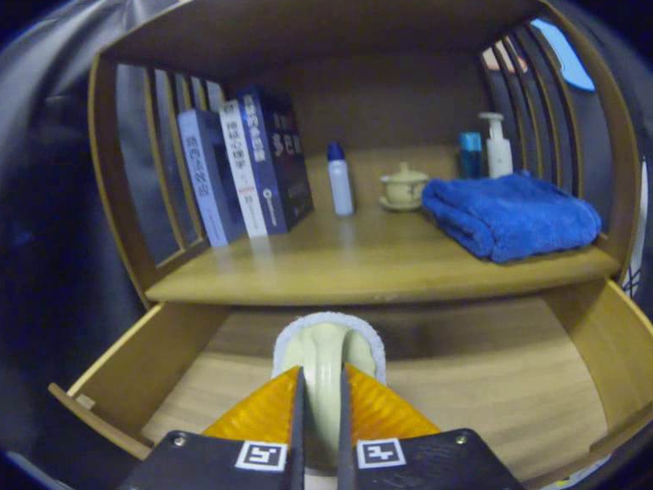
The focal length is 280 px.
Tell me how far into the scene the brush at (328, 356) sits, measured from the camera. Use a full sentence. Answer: Looking through the camera, the brush at (328, 356) is about 13.3 cm away.
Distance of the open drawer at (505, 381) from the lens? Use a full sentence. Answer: The open drawer at (505, 381) appears at a camera distance of 20.5 cm.
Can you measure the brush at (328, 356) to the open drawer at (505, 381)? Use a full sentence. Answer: A string stretched from the brush at (328, 356) to the open drawer at (505, 381) would measure 21.4 cm.
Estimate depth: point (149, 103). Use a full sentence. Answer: The scene depth at point (149, 103) is 28.3 cm.
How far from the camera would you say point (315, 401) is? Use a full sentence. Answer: In camera coordinates, point (315, 401) has a depth of 11.0 cm.
